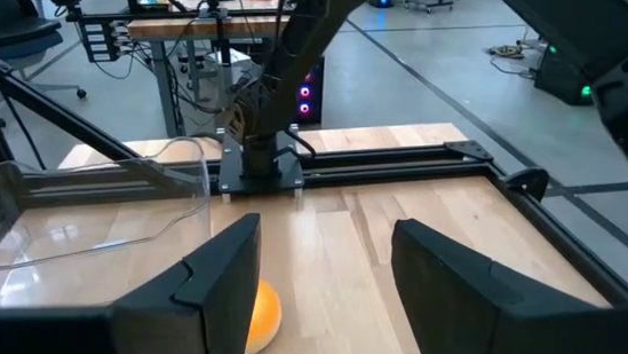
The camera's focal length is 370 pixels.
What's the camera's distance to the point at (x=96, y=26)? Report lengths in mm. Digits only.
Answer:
1654
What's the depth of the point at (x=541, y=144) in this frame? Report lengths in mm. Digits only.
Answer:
2444
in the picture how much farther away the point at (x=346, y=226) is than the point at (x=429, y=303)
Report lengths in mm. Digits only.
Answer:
425
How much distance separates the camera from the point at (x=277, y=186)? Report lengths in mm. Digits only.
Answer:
543
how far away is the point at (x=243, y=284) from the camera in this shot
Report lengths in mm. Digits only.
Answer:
82
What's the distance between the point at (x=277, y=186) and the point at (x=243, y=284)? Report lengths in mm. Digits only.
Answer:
463
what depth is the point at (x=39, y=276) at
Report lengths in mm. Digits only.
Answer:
339
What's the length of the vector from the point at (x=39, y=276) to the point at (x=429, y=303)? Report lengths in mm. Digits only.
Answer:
389
